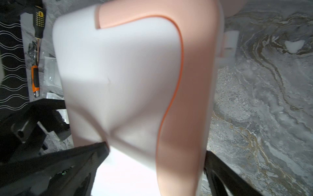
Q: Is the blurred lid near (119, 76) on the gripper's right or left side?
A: left
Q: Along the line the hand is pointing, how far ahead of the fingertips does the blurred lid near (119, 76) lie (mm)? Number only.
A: 12
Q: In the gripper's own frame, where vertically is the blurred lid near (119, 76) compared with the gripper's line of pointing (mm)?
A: up by 65
